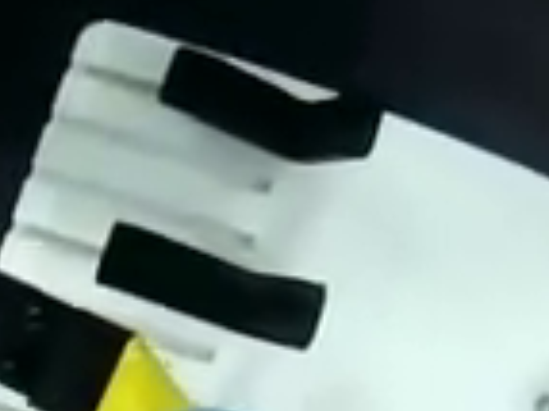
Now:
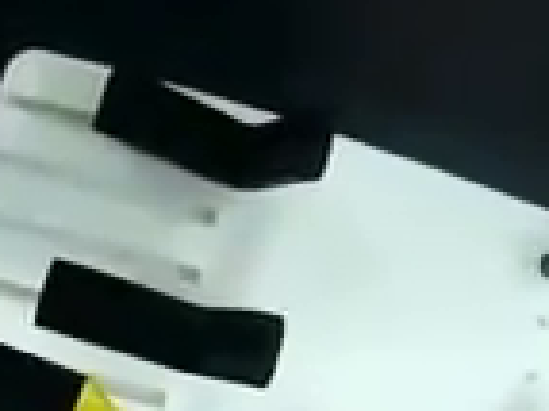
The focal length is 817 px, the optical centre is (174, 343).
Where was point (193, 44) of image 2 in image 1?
[258, 21]
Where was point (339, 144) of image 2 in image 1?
[389, 122]
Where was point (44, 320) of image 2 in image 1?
[105, 278]
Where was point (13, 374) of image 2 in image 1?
[69, 329]
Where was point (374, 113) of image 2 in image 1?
[427, 93]
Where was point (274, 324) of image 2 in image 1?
[316, 292]
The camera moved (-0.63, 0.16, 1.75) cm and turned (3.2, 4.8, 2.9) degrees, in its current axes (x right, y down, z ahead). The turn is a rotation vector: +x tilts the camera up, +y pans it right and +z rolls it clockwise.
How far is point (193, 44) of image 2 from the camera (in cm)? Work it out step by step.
Same point in image 1: (258, 21)
Lens distortion: too large to triangulate
Depth by eye ≈ 26.4 cm
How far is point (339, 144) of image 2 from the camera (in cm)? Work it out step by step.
Same point in image 1: (389, 122)
Lens distortion: too large to triangulate
Depth by eye ≈ 26.1 cm
